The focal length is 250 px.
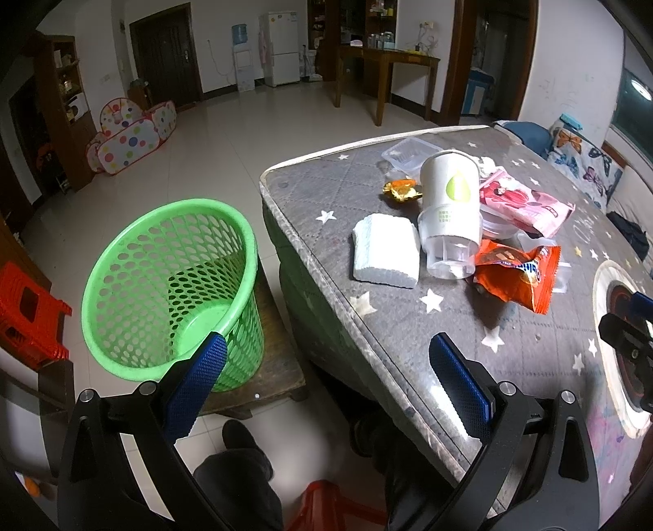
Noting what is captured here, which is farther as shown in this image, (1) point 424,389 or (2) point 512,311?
(2) point 512,311

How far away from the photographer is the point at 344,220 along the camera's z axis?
0.268m

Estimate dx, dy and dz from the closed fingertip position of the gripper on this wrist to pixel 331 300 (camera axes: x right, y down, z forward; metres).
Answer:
(0.003, -0.005, 0.083)

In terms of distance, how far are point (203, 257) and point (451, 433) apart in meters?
0.429

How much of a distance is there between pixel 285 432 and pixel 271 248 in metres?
0.784

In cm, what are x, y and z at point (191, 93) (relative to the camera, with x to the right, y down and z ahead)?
(-233.2, -289.7, 308.3)

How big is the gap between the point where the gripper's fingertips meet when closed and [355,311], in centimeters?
7.6

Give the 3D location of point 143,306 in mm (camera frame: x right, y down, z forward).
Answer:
(-317, 72, 344)

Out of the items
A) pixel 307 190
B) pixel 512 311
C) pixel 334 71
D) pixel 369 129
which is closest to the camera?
pixel 512 311

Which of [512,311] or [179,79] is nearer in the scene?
[512,311]

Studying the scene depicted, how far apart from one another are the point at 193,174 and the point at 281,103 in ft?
5.753

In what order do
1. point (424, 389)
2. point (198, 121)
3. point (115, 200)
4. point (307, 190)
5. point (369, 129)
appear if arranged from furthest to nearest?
point (198, 121), point (369, 129), point (115, 200), point (307, 190), point (424, 389)

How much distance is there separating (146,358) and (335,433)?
0.605 m

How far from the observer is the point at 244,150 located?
6.002 feet

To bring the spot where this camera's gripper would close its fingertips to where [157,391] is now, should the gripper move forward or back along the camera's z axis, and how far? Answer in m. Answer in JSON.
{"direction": "back", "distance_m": 0.070}

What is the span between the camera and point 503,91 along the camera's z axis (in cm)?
260.6

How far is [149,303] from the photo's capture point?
36.0cm

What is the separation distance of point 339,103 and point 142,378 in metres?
3.097

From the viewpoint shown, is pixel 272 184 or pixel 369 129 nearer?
pixel 272 184

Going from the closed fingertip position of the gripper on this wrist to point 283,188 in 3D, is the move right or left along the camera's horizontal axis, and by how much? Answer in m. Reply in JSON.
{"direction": "left", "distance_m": 0.057}

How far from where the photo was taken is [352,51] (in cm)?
181.0

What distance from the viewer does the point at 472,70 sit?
2.043 meters

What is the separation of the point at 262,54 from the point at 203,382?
16.048 ft

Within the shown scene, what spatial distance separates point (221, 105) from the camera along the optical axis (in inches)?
114.61

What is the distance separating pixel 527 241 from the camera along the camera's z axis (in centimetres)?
23.9

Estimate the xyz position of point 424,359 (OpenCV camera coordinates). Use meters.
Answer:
(0.074, 0.073, 0.175)

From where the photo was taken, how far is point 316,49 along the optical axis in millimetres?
3292
